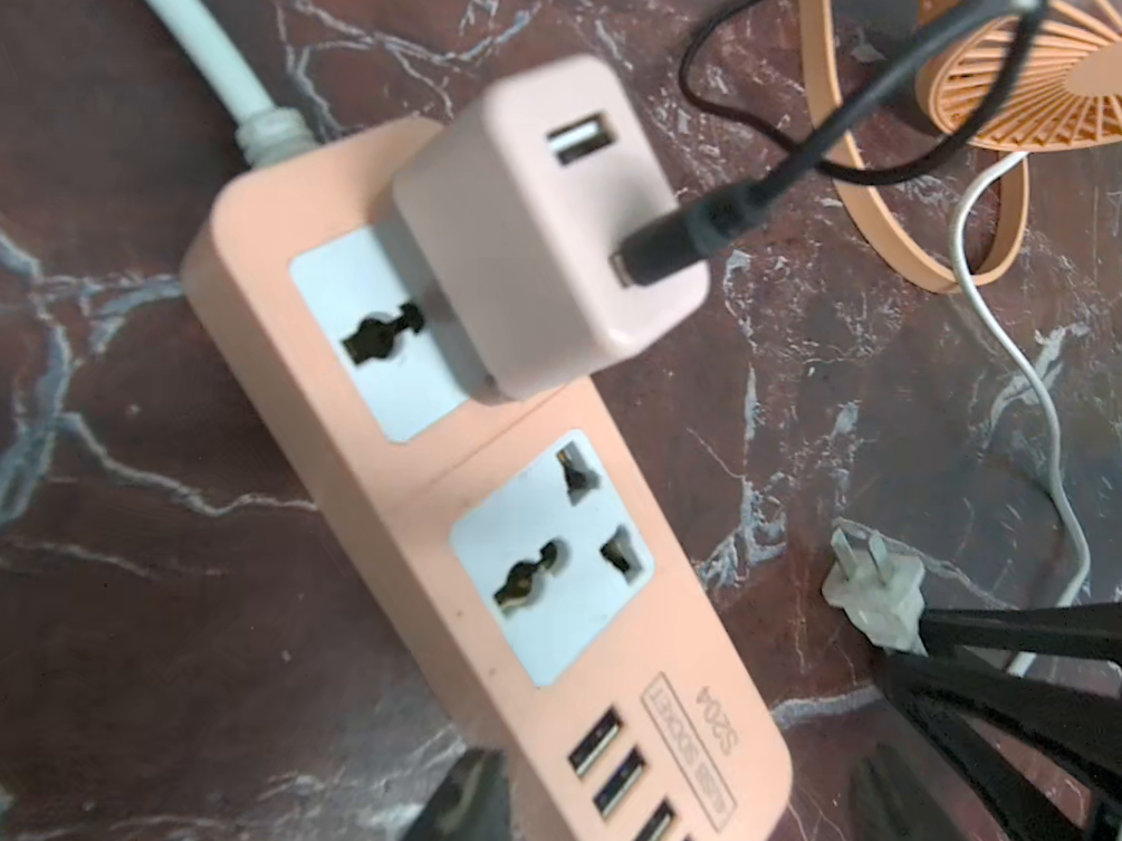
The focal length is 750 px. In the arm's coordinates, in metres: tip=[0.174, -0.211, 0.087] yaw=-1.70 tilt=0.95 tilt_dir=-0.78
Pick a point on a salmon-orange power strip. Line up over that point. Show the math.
Salmon-orange power strip: pixel (536, 570)
Spot straight below the gripper: (485, 712)
Error right in the picture ≈ 0.009 m
Error up in the picture ≈ 0.022 m
Picture right, in the arm's axes = (cos(yaw), sin(yaw)) = (cos(-1.70), sin(-1.70)) = (-0.129, -0.992)
Picture up, in the arm's axes = (-sin(yaw), cos(yaw)) = (0.992, -0.129)
Move = error right * picture right + error up * picture up = 0.009 * (-0.129, -0.992) + 0.022 * (0.992, -0.129) = (0.021, -0.012) m
Goal = tip + move = (0.174, -0.211) + (0.021, -0.012) = (0.195, -0.223) m
Distance to move = sqrt(0.021^2 + (-0.012)^2) = 0.024 m
Already lined up (within 0.02 m)? 0.024 >= 0.02, so no
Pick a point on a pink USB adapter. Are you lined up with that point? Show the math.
Pink USB adapter: pixel (547, 229)
Spot straight below the gripper: (485, 712)
Error right in the picture ≈ -0.019 m, ignoring height (the point only appears right of the landing spot because of the viewpoint)
Error up in the picture ≈ 0.066 m
Picture right, in the arm's axes = (cos(yaw), sin(yaw)) = (cos(-1.70), sin(-1.70)) = (-0.129, -0.992)
Picture up, in the arm's axes = (-sin(yaw), cos(yaw)) = (0.992, -0.129)
Move = error right * picture right + error up * picture up = -0.019 * (-0.129, -0.992) + 0.066 * (0.992, -0.129) = (0.068, 0.010) m
Goal = tip + move = (0.174, -0.211) + (0.068, 0.010) = (0.242, -0.201) m
Distance to move = sqrt(0.068^2 + 0.010^2) = 0.069 m
Lined up (within 0.02 m)? 0.069 >= 0.02, so no
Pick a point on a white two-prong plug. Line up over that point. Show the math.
White two-prong plug: pixel (876, 592)
Spot straight below the gripper: (485, 712)
Error right in the picture ≈ 0.144 m
Error up in the picture ≈ 0.013 m
Picture right, in the arm's axes = (cos(yaw), sin(yaw)) = (cos(-1.70), sin(-1.70)) = (-0.129, -0.992)
Picture up, in the arm's axes = (-sin(yaw), cos(yaw)) = (0.992, -0.129)
Move = error right * picture right + error up * picture up = 0.144 * (-0.129, -0.992) + 0.013 * (0.992, -0.129) = (-0.006, -0.145) m
Goal = tip + move = (0.174, -0.211) + (-0.006, -0.145) = (0.168, -0.356) m
Distance to move = sqrt((-0.006)^2 + (-0.145)^2) = 0.145 m
Already lined up (within 0.02 m)? 0.145 >= 0.02, so no
